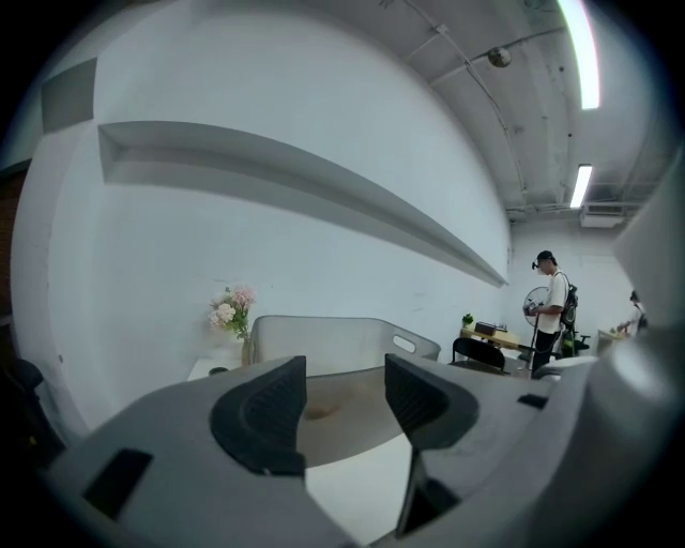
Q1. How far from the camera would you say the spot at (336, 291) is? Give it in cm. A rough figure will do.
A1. ~68 cm.

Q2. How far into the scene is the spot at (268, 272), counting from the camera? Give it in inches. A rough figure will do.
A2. ~21 in.

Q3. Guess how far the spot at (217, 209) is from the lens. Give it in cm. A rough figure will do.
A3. ~43 cm.

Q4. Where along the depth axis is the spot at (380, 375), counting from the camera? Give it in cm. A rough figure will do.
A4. ~21 cm.

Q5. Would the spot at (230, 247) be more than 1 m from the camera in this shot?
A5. No.

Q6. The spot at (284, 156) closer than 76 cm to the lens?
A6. Yes.

